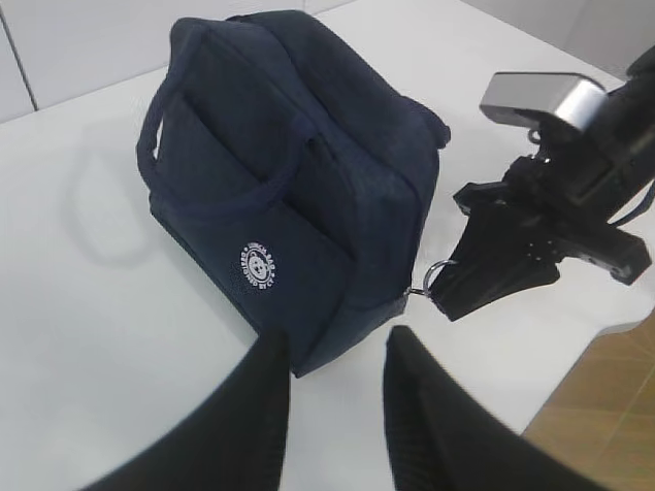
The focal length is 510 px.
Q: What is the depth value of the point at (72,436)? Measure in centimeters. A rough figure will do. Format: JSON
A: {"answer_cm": 36}
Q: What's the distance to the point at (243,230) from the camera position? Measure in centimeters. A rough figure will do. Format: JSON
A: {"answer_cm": 36}
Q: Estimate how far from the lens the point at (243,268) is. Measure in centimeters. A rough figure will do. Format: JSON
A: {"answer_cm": 38}
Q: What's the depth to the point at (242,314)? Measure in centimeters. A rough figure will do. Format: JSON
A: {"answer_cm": 42}
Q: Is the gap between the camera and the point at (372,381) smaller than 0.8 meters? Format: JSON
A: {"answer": true}
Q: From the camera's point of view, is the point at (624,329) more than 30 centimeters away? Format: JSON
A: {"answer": true}
